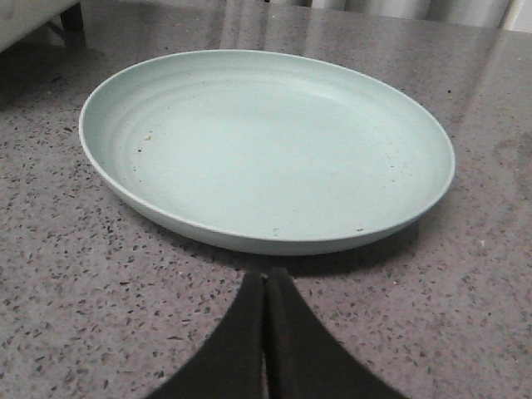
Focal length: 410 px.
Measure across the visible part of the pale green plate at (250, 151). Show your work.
Real span ≈ 18.7 cm
Edges: (80, 128), (451, 177)
Span in the image = √((451 - 80)² + (177 - 128)²) = 374 px
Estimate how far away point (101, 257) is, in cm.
17.8
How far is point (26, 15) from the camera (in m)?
0.281
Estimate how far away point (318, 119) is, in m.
0.291
